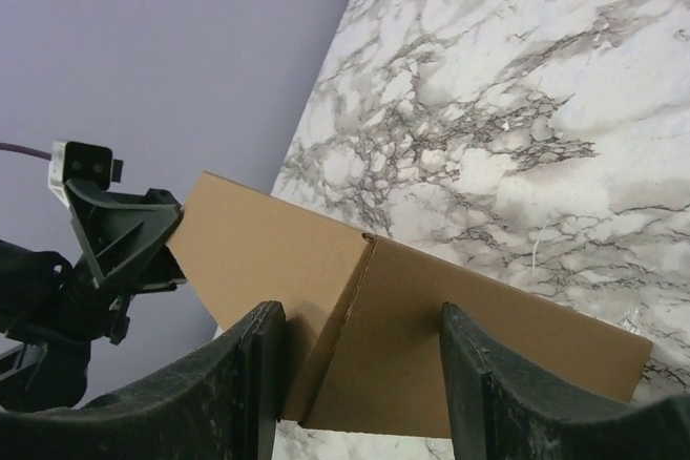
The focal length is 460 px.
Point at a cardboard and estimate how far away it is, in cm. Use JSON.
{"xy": [360, 289], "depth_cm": 12.8}
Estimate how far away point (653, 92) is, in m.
0.28
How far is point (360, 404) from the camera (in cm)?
13.8
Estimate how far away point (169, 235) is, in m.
0.33
